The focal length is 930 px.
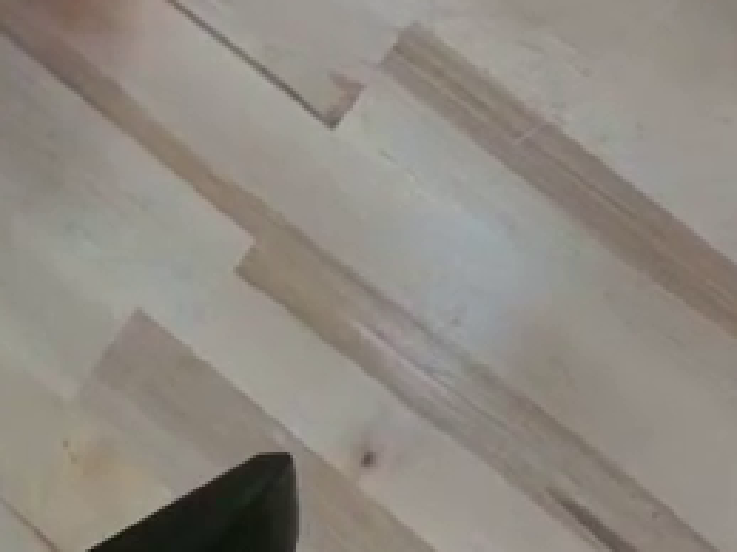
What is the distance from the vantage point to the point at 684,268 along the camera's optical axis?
0.28 metres

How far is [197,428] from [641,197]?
0.541 feet

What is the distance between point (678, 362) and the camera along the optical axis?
0.907 ft

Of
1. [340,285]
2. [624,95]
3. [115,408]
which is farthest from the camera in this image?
[115,408]

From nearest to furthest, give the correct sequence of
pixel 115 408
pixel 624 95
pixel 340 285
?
1. pixel 624 95
2. pixel 340 285
3. pixel 115 408

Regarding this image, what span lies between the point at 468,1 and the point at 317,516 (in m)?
0.17

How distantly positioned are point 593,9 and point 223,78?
0.398 ft

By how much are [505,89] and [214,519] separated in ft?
0.74

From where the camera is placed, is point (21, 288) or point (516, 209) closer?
point (516, 209)

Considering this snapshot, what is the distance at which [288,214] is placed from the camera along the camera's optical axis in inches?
12.26

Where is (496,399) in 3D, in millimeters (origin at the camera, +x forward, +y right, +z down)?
(292, 41, 39)

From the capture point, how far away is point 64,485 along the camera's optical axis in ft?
1.10

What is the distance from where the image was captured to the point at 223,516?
0.288 ft

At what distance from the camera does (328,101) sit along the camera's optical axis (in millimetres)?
307

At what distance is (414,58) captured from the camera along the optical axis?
0.983 feet

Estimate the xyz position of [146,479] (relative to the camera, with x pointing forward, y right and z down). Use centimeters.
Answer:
(32.6, -7.5, 7.0)

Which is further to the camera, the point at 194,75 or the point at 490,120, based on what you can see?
the point at 194,75

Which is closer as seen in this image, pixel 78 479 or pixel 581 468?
pixel 581 468

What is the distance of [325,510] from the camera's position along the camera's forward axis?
308mm

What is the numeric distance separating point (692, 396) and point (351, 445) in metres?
0.11

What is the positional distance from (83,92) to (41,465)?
0.424ft

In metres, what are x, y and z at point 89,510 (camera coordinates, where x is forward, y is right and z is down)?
(0.332, -0.096, 0.082)

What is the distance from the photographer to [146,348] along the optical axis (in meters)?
0.33
